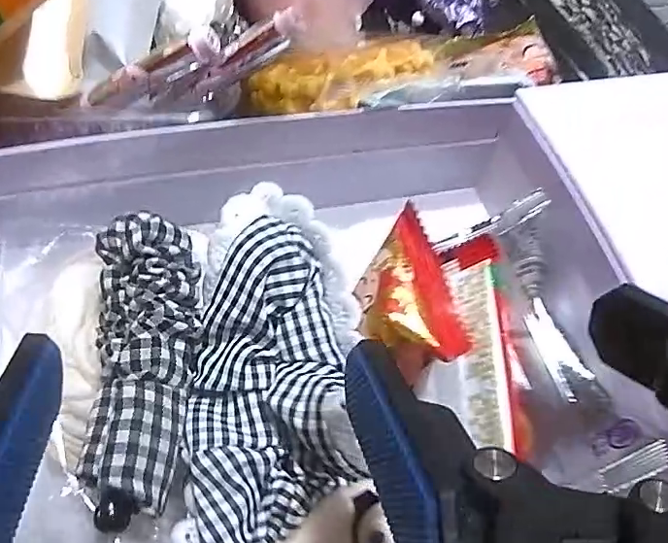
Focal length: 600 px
<question>Estimate the true distance between pixel (89,304) and pixel (149,389). Tell me briefly.</question>
<answer>2.7 inches</answer>
<question>Estimate the true distance between pixel (99,83) and pixel (492,227). Tell me briefly.</question>
<answer>6.5 inches</answer>
<question>Estimate the true distance between pixel (271,346) and pixel (618,171). Tell me briefly.</question>
<answer>6.2 inches</answer>
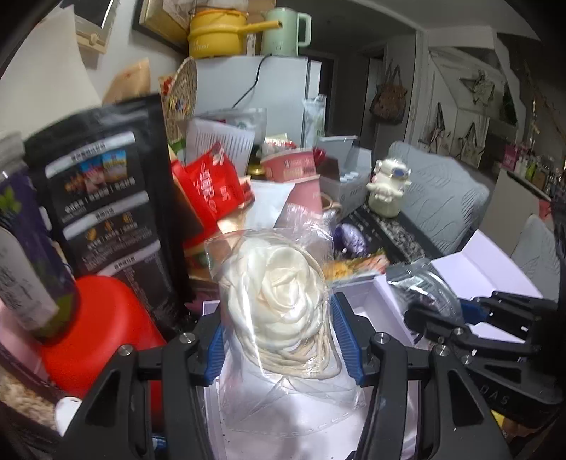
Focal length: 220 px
<question>Estimate the true distance between pixel (365,115) and pixel (183,226). Tell me briefly.</question>
<answer>120.8 inches</answer>
<question>Estimate the true distance between pixel (284,285) and pixel (252,209). Tell me briefly.</question>
<answer>8.2 inches</answer>
<question>Estimate the true distance between pixel (212,397) and pixel (266,60). Tell me briefly.</question>
<answer>36.8 inches</answer>
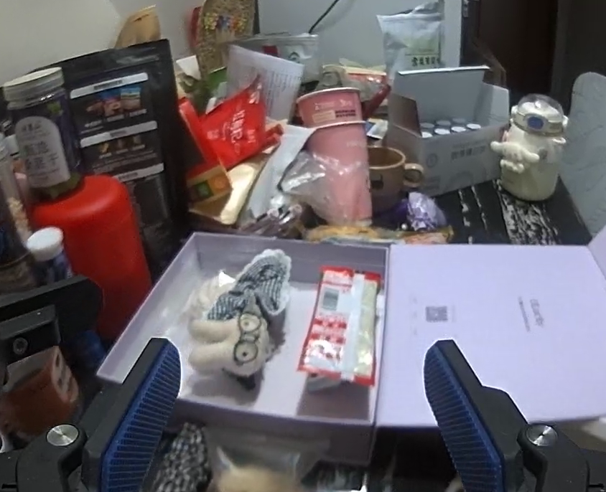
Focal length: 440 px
<question>Estimate the true distance between pixel (100,143) and pixel (469,76). Tell me briefly.</question>
<answer>23.0 inches</answer>
<question>Estimate the true distance between pixel (271,346) and pixel (403,482). Tell me briefly.</question>
<answer>7.0 inches</answer>
<question>Estimate the true distance between pixel (475,159) and pixel (381,480). Tell me briefly.</question>
<answer>21.2 inches</answer>
